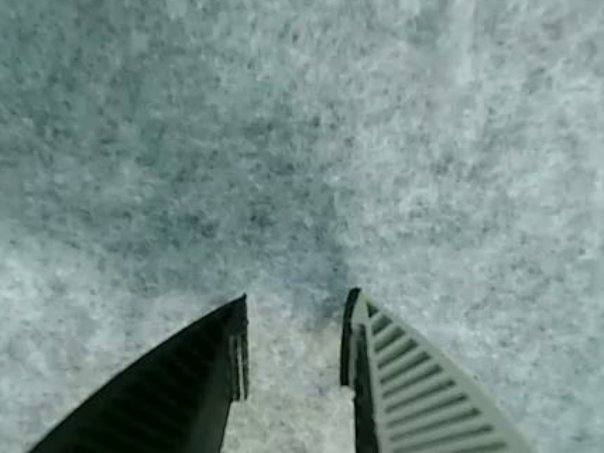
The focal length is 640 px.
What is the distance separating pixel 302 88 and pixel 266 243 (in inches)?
1.20

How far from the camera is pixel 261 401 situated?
13.7 cm

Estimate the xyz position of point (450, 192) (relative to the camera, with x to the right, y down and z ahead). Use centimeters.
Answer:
(2.7, -0.6, 11.8)

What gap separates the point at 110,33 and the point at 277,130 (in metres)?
0.032

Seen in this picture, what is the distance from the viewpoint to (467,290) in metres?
0.126

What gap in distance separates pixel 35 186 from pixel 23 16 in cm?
3.0

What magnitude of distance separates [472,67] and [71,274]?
3.32 inches

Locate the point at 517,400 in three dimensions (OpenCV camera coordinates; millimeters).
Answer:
(45, 37, 137)

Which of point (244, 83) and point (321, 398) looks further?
point (321, 398)

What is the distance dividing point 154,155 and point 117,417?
0.046 meters

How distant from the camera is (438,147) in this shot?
11.5 centimetres

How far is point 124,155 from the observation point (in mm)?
115

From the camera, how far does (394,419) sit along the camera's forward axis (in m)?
0.091

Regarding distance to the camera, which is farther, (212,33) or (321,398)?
(321,398)

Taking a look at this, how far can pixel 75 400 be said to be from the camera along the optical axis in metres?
0.137

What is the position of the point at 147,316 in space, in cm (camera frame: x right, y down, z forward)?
(-3.1, 1.8, 12.8)

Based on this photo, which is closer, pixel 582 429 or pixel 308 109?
pixel 308 109

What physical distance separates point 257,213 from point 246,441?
0.055 metres

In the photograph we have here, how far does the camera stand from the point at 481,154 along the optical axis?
11.5 cm

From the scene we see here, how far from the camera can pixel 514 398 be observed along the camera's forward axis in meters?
0.137

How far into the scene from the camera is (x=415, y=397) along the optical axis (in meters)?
0.096
